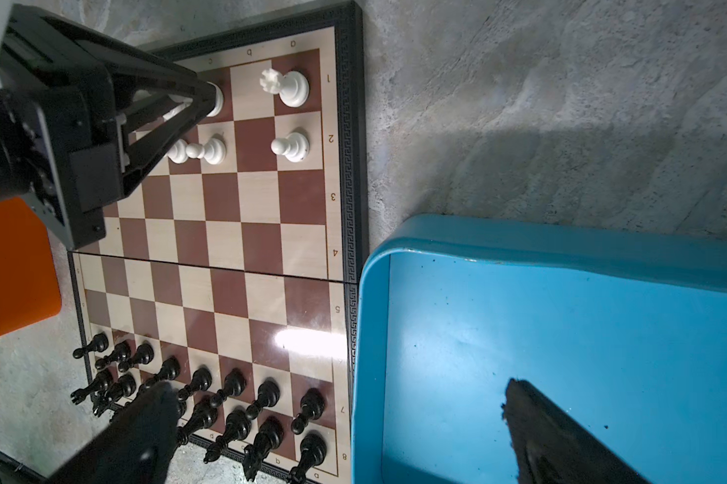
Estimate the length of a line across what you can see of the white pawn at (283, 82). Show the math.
Real size ≈ 2.8 cm
Edges: (265, 70), (307, 98)
Size in pixels = √((307 − 265)² + (98 − 70)²) = 50 px
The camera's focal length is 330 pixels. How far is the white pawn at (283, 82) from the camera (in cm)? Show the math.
Depth = focal length × real size / size in pixels = 330 × 2.8 / 50 = 18.5 cm
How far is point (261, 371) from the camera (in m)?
0.23
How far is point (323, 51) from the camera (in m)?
0.18
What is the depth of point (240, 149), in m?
0.21
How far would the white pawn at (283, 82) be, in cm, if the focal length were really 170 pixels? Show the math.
Depth = focal length × real size / size in pixels = 170 × 2.8 / 50 = 9.5 cm
